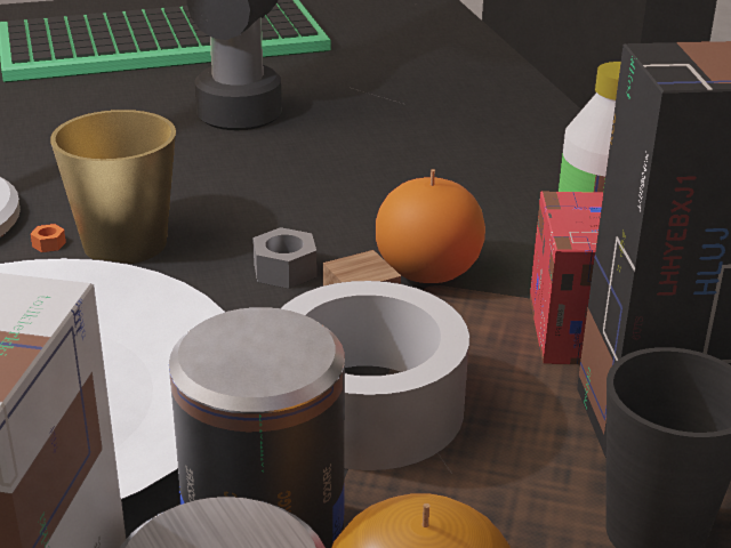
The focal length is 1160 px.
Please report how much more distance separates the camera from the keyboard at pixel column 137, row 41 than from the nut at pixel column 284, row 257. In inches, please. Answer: I'd say 13.4 inches.
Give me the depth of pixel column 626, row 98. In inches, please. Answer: Pixel column 626, row 98 sits about 21.5 inches away.
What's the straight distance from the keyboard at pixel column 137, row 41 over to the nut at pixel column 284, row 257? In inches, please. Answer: Looks like 16.9 inches.
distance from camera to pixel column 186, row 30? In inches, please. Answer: Estimated at 43.4 inches.
